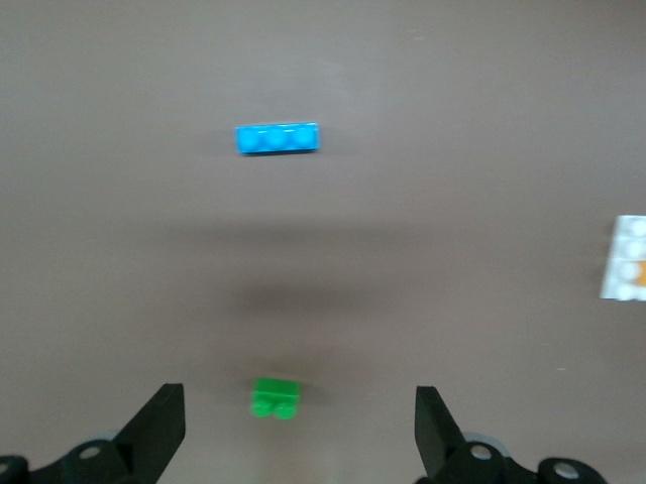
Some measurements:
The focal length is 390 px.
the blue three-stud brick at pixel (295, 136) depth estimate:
46.3 centimeters
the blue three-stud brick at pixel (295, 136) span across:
3.1 centimeters
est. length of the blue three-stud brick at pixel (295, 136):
9.6 centimeters
